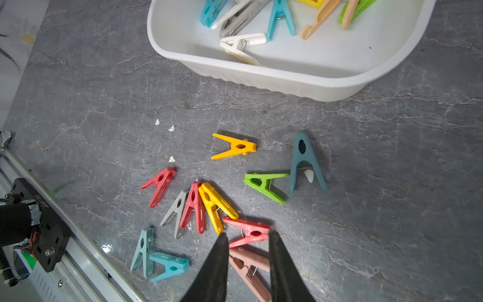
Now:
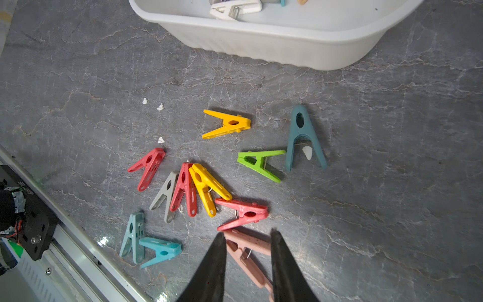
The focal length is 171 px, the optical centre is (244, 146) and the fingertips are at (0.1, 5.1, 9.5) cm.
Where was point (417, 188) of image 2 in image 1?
[412, 212]
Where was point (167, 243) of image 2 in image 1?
[176, 259]
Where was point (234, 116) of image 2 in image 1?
[241, 140]
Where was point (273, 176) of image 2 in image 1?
[277, 197]
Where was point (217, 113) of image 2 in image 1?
[226, 137]
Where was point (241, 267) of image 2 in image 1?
[246, 284]
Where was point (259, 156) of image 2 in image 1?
[265, 178]
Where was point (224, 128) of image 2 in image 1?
[232, 151]
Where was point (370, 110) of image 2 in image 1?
[367, 139]
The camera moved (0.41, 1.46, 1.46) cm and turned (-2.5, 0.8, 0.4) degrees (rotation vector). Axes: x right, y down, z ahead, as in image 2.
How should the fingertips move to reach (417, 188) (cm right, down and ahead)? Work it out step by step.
Match in image 1: (412, 212)
Lens distortion: small, but non-square pixels can throw off triangulation
Estimated depth ≈ 13.3 cm
Right of the camera ≈ 13.6 cm
Down from the camera ≈ 3.1 cm
Offset = (right, down, depth) - fingertips = (13.6, 3.1, 13.3) - (0.1, 5.1, 9.5) = (13.5, -2.0, 3.8) cm
Between the fingers? no
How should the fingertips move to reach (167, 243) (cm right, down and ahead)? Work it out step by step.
Match in image 1: (176, 259)
Lens distortion: small
Corrected for the turn = (176, 259) rotated by (2.5, -0.8, -0.4) degrees = (176, 250)
Shift in x = 176 - 167 = 9 px, too small to triangulate
Estimated depth ≈ 19.5 cm
Right of the camera ≈ -8.9 cm
Down from the camera ≈ 10.4 cm
Offset = (right, down, depth) - fingertips = (-8.9, 10.4, 19.5) - (0.1, 5.1, 9.5) = (-9.0, 5.3, 10.0) cm
Between the fingers? no
